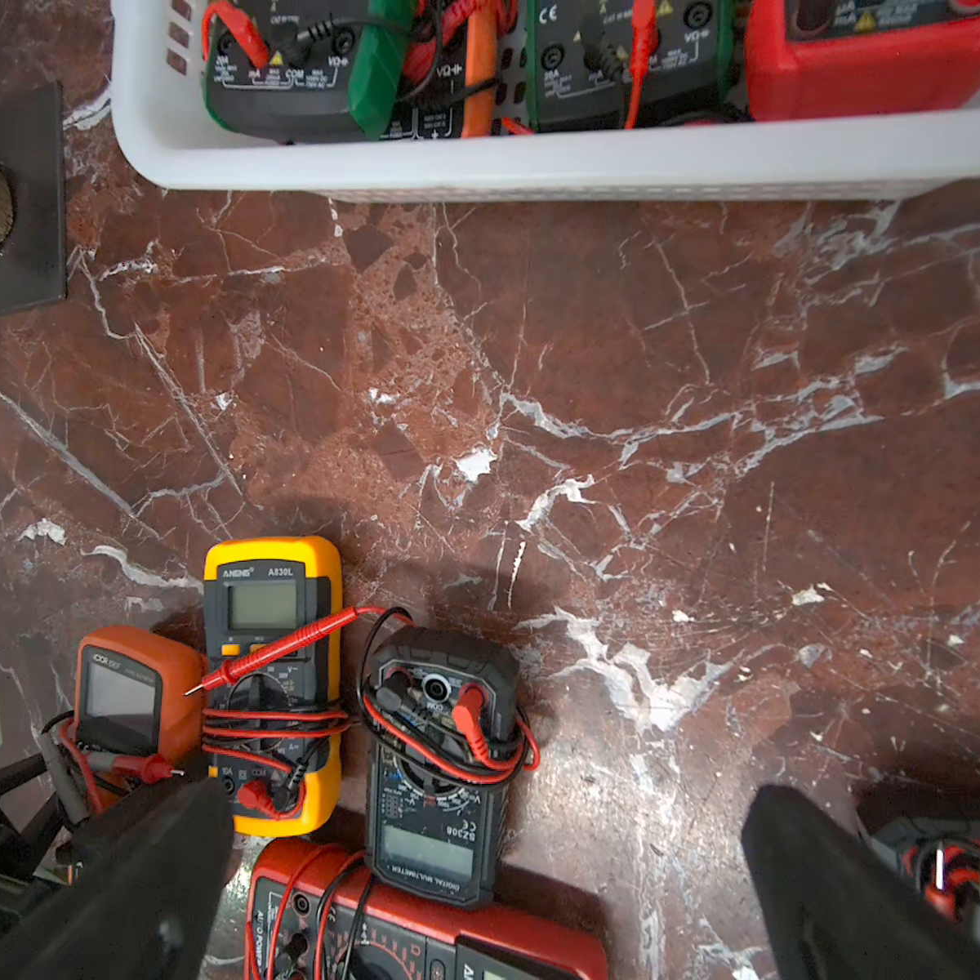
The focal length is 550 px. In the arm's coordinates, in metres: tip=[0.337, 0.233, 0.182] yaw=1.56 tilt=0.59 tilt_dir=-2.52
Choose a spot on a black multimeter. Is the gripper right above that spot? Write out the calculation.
Black multimeter: at (433, 818)
Where the gripper would land: (625, 612)
Offset right in the image: about -0.081 m
Offset up in the image: about -0.089 m
Image right, in the arm's axes = (cos(yaw), sin(yaw)) = (cos(1.56), sin(1.56)) = (0.011, 1.000)
Image up, in the arm's axes = (-sin(yaw), cos(yaw)) = (-1.000, 0.011)
Move = offset right * image right + offset up * image up = -0.081 * (0.011, 1.000) + (-0.089) * (-1.000, 0.011) = (0.088, -0.082) m
New position = tip + move = (0.337, 0.233) + (0.088, -0.082) = (0.425, 0.151) m
Distance to move = sqrt(0.088^2 + (-0.082)^2) = 0.120 m
Lined up (within 0.02 m)? 0.120 >= 0.02, so no
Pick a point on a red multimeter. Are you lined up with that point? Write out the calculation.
Red multimeter: at (836, 55)
Where the gripper would land: (625, 612)
Offset right in the image: about 0.072 m
Offset up in the image: about 0.177 m
Image right, in the arm's axes = (cos(yaw), sin(yaw)) = (cos(1.56), sin(1.56)) = (0.011, 1.000)
Image up, in the arm's axes = (-sin(yaw), cos(yaw)) = (-1.000, 0.011)
Move = offset right * image right + offset up * image up = 0.072 * (0.011, 1.000) + 0.177 * (-1.000, 0.011) = (-0.176, 0.074) m
New position = tip + move = (0.337, 0.233) + (-0.176, 0.074) = (0.161, 0.307) m
Distance to move = sqrt((-0.176)^2 + 0.074^2) = 0.191 m
Lined up (within 0.02 m)? 0.191 >= 0.02, so no
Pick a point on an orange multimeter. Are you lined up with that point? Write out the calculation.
Orange multimeter: at (139, 671)
Where the gripper would land: (625, 612)
Offset right in the image: about -0.261 m
Offset up in the image: about -0.044 m
Image right, in the arm's axes = (cos(yaw), sin(yaw)) = (cos(1.56), sin(1.56)) = (0.011, 1.000)
Image up, in the arm's axes = (-sin(yaw), cos(yaw)) = (-1.000, 0.011)
Move = offset right * image right + offset up * image up = -0.261 * (0.011, 1.000) + (-0.044) * (-1.000, 0.011) = (0.041, -0.261) m
New position = tip + move = (0.337, 0.233) + (0.041, -0.261) = (0.378, -0.028) m
Distance to move = sqrt(0.041^2 + (-0.261)^2) = 0.264 m
Lined up (within 0.02 m)? 0.264 >= 0.02, so no
